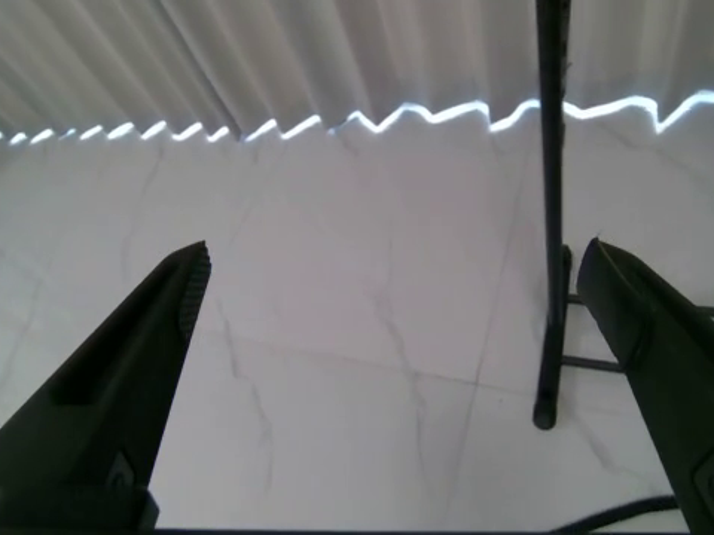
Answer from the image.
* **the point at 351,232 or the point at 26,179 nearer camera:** point at 351,232
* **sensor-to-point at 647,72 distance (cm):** 118.1
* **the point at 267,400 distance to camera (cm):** 108.9
